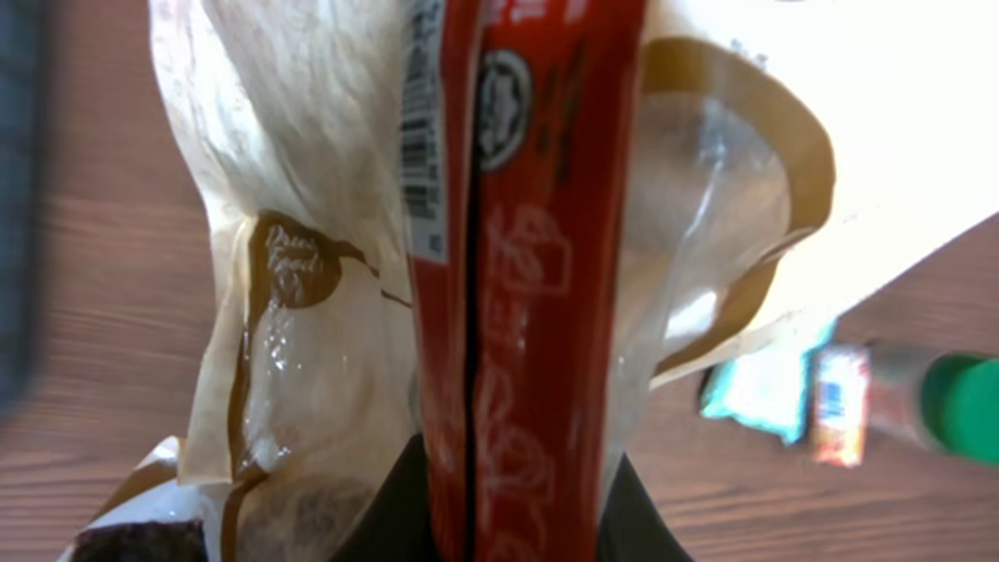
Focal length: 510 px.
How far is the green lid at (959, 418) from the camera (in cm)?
31.2
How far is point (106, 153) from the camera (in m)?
0.32
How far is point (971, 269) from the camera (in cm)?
40.5
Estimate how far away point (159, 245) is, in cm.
32.4
